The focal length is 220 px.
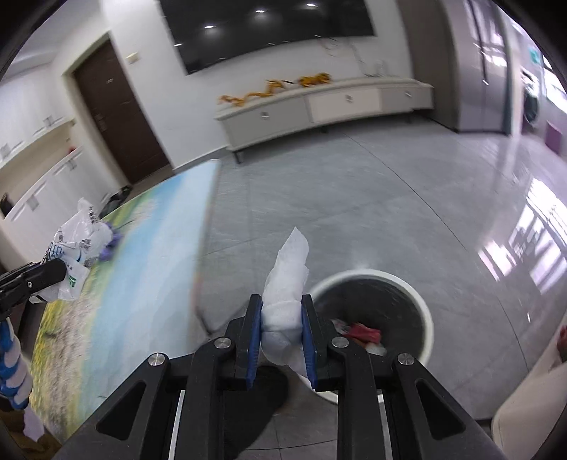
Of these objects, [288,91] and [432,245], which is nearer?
[432,245]

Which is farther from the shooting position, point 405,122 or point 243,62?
point 405,122

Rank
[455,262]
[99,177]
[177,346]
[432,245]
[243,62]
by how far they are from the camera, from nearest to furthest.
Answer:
[177,346], [455,262], [432,245], [243,62], [99,177]

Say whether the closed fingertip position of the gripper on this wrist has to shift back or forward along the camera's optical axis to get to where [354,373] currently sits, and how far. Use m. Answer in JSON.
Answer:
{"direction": "back", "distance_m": 0.070}

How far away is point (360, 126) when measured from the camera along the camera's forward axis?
1553 millimetres

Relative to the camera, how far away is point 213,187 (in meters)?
0.36

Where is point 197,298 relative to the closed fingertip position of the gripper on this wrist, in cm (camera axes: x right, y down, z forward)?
(-8.6, 1.7, 8.0)

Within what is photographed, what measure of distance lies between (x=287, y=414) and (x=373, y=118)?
2.17m

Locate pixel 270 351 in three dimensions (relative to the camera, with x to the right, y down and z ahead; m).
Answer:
(-0.005, 0.051, 0.098)

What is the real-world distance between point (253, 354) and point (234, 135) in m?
1.59

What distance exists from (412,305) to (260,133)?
4.843ft

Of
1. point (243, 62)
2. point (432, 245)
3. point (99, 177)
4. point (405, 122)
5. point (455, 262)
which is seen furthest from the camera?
point (99, 177)

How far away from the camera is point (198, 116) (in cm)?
149.4

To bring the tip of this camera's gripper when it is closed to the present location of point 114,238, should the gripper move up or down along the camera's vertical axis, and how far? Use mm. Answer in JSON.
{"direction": "up", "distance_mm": 53}

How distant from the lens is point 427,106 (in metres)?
1.30

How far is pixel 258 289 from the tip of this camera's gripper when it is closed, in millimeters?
660

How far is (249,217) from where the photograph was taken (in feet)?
3.54

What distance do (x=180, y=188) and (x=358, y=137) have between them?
1.45m

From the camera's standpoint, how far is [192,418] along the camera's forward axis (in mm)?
42

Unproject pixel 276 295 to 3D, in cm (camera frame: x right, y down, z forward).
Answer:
(-0.2, 2.5, 11.2)

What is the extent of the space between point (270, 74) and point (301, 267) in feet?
5.93

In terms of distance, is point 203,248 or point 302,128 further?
point 302,128

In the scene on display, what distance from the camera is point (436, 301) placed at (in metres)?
0.55

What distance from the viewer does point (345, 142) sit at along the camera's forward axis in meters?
1.38

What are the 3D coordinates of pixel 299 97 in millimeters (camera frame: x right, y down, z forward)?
(136, -1043, 1261)

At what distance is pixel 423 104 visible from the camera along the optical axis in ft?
4.24

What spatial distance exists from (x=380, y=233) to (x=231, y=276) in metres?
0.61
